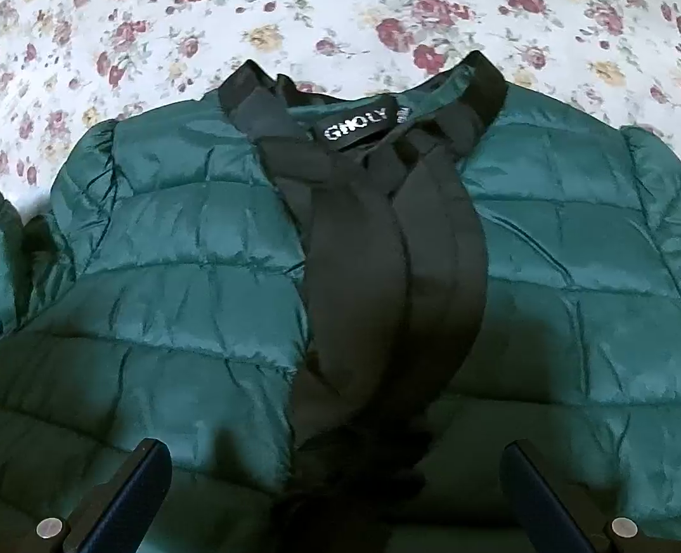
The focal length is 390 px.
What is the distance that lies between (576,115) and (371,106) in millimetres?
127

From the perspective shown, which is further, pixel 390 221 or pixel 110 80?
pixel 110 80

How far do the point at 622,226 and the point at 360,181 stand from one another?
5.41 inches

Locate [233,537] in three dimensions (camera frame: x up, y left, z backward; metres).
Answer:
(-0.087, 0.036, -0.107)

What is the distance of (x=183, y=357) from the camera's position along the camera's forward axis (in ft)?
0.519

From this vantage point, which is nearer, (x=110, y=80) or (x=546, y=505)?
(x=546, y=505)

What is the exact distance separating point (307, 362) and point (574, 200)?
15.8 cm

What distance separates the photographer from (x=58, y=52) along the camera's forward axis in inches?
11.29

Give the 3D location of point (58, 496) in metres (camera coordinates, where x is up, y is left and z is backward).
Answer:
(-0.087, 0.118, -0.111)

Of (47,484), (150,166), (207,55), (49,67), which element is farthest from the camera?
(49,67)

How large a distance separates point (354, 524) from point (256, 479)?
41 mm

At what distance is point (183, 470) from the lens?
12.5 cm

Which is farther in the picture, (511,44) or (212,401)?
(511,44)

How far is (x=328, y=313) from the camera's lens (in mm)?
158

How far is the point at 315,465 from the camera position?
11.9 cm

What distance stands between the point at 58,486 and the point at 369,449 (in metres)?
0.132

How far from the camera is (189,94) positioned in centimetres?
26.8

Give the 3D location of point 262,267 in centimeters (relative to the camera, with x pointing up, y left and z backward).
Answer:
(0.4, 3.8, -18.6)

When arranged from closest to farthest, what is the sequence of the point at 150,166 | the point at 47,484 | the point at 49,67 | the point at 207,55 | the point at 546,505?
the point at 546,505
the point at 47,484
the point at 150,166
the point at 207,55
the point at 49,67

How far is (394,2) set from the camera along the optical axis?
0.229 meters

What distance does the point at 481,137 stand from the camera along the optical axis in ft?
0.650

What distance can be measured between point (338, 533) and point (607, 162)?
22.3 cm

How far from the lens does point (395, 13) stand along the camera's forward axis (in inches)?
9.09
